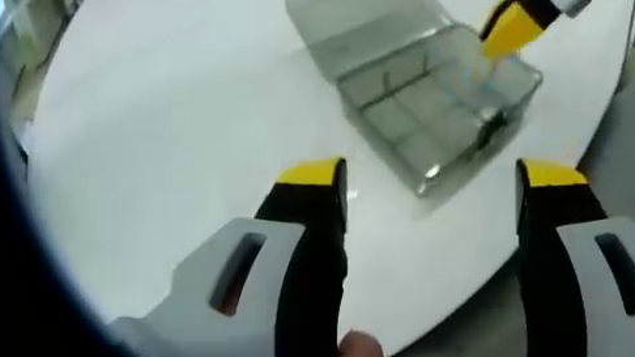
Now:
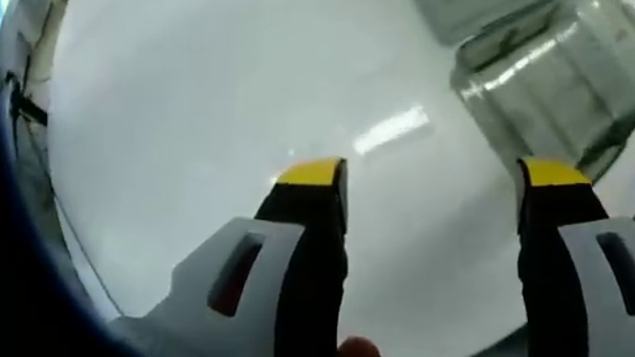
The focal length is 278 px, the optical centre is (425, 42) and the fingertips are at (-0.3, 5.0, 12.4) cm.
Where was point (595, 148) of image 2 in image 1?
[472, 149]
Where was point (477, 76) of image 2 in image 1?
[366, 112]
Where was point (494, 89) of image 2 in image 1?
[379, 119]
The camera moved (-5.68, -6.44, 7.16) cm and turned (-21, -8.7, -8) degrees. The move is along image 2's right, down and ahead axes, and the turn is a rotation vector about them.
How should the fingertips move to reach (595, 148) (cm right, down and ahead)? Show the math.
Same point in image 1: (472, 149)
Lens distortion: too large to triangulate
Depth by eye: about 17.3 cm
Right of the camera: about 13.0 cm
Down from the camera: about 8.1 cm
From the fingertips = (right, down, depth) - fingertips = (13.0, 8.1, 17.3) - (-0.3, 5.0, 12.4) = (13.3, 3.1, 4.9) cm
Is that point where the fingertips would close? no
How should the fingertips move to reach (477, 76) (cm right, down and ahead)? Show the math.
Same point in image 1: (366, 112)
Lens distortion: small
With the camera's turn undone = (366, 112) rotated by (21, 8.7, 8) degrees = (408, 3)
Disparity in y = 3 - 76 = -73 px
Pixels from centre = 3 - 42 = -39 px
Depth = (focal length * move down - pixels from centre * move ahead) / disparity = (278 * (-6.44) - (-39) * 7.16) / (-73) = (-1790.32 - (-279.24)) / (-73) = -1511.08 / (-73) = 20.7 cm
Right of the camera = (x - centre x) * depth / focal length = (477 - 425) * 20.7 / 278 = 3.9 cm
Down from the camera = (y - centre y) * depth / focal length = (76 - 42) * 20.7 / 278 = 2.5 cm
From the fingertips = (right, down, depth) - fingertips = (3.9, 2.5, 20.7) - (-0.3, 5.0, 12.4) = (4.2, -2.5, 8.3) cm
Is that point where the fingertips would close? no
